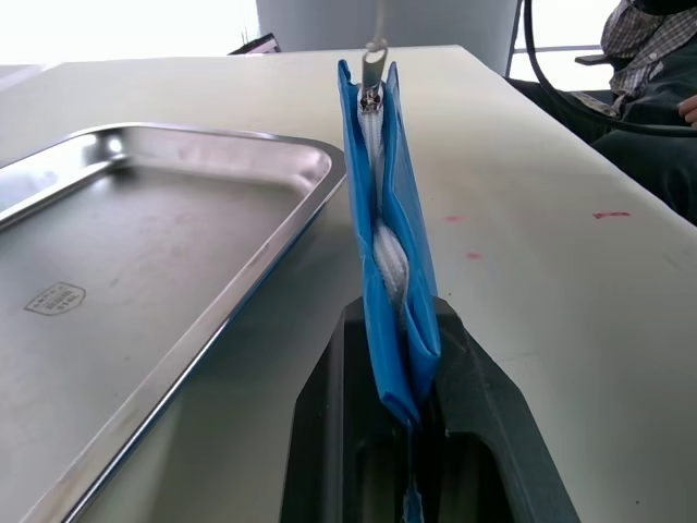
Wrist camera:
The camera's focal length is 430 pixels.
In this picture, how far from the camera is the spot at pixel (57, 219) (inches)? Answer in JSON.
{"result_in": 10.4}

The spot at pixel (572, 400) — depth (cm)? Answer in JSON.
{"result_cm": 14.6}

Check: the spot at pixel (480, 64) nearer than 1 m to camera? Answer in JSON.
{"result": true}

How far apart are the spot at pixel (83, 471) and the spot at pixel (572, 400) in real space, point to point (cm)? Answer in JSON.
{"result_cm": 14.7}

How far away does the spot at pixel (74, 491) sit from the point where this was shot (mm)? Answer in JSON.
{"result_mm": 99}

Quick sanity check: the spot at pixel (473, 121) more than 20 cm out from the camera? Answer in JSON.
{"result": true}

